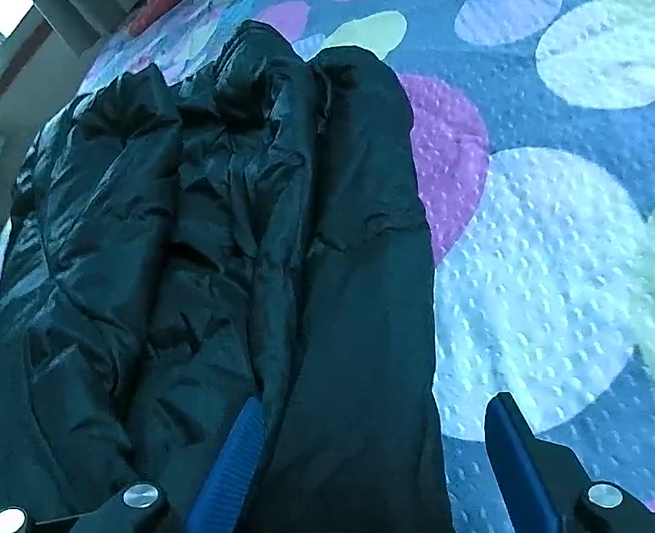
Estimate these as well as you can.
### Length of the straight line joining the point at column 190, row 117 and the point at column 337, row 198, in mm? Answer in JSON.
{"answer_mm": 125}

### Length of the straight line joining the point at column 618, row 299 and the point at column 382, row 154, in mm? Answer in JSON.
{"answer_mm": 100}

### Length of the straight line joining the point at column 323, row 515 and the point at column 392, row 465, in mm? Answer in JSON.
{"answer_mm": 24}

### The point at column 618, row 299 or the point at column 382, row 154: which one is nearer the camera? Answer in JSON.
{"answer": "point at column 618, row 299"}

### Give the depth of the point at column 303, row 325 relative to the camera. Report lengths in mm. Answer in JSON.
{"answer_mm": 144}

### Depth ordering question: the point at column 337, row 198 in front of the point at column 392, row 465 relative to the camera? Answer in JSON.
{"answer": false}

